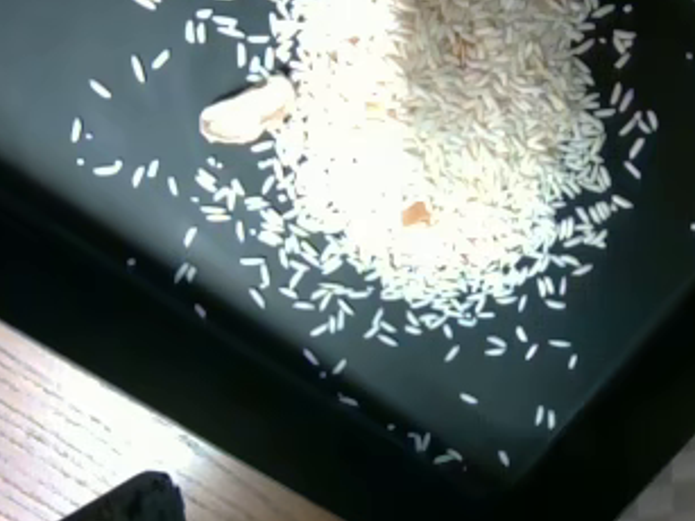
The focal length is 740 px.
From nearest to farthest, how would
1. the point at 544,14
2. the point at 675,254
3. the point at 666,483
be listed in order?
the point at 544,14 → the point at 675,254 → the point at 666,483

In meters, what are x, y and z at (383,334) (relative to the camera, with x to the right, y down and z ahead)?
(0.012, 0.023, 0.234)

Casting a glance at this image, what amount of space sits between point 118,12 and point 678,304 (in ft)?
0.61

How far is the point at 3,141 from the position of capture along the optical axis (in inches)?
8.79

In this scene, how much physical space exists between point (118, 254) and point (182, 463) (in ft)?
0.24

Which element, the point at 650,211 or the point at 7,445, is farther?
the point at 7,445

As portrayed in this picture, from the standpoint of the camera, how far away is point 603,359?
0.762 ft

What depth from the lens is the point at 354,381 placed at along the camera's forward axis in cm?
24.0

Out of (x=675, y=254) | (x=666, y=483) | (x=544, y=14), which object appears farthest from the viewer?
(x=666, y=483)

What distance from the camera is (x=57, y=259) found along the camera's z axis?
227 mm

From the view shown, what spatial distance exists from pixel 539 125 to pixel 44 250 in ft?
0.48

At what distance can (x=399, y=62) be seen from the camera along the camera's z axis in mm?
205

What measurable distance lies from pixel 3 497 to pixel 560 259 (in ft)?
0.64

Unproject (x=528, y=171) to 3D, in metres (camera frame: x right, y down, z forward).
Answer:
(0.054, -0.027, 0.212)

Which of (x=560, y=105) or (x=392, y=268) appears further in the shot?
(x=392, y=268)

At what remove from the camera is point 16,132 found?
22.2 centimetres

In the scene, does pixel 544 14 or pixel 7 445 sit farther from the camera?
pixel 7 445

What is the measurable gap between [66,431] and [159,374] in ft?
0.19

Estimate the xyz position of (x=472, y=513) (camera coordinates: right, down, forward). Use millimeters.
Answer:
(42, 85, 246)

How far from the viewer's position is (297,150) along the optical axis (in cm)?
21.6

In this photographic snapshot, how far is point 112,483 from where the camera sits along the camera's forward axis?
25.9 centimetres

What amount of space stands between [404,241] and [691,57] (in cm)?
10.1

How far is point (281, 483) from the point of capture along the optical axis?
20.5 centimetres
